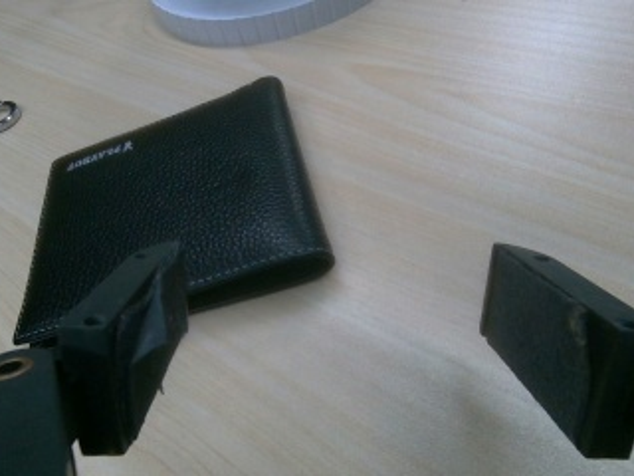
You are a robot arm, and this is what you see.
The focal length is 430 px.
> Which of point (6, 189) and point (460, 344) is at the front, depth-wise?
Point (460, 344).
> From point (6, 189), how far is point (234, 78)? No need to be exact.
0.13m.
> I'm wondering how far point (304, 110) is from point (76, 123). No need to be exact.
0.13m.
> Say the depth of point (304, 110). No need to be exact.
0.20m.
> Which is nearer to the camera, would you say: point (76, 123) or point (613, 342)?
Point (613, 342).
